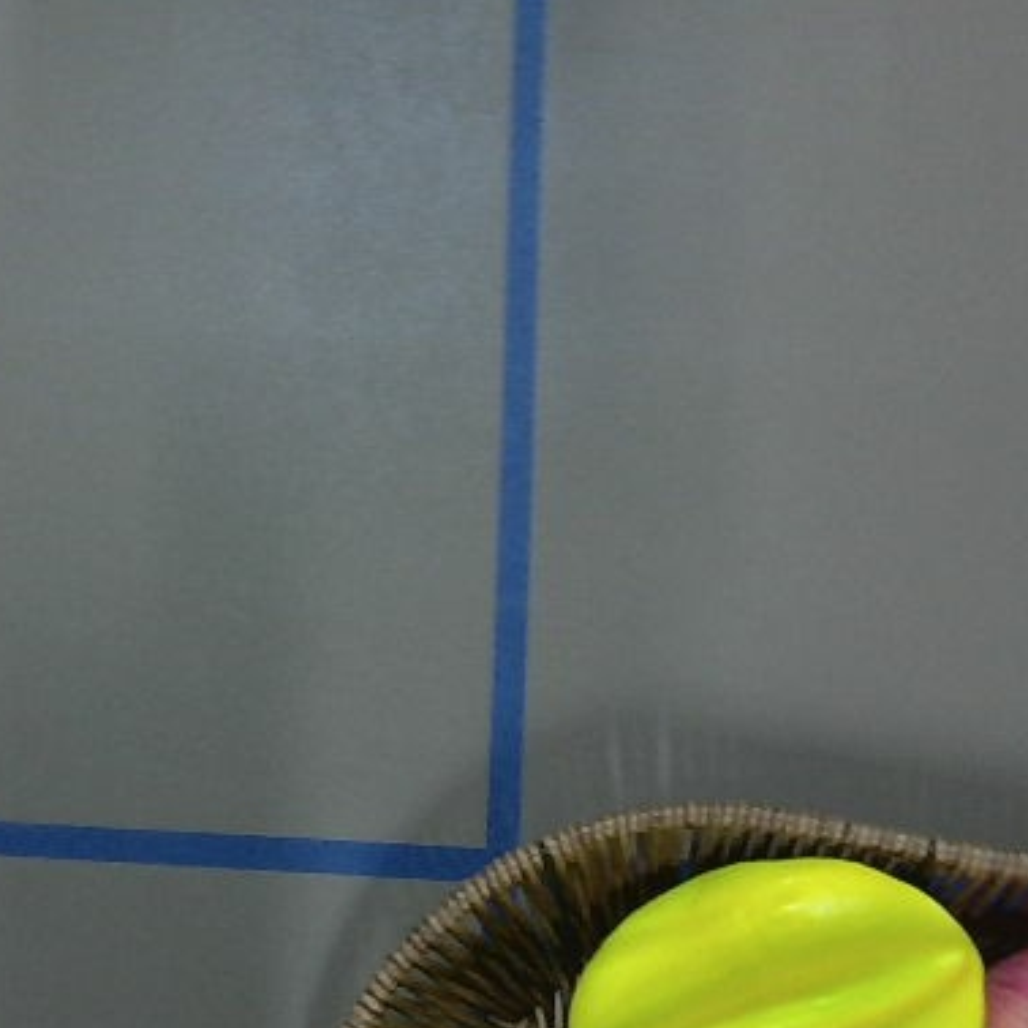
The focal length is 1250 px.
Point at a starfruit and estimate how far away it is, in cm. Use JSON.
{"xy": [811, 969], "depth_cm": 30.1}
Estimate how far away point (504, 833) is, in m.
0.374
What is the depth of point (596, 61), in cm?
40.1
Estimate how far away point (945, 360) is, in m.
0.391
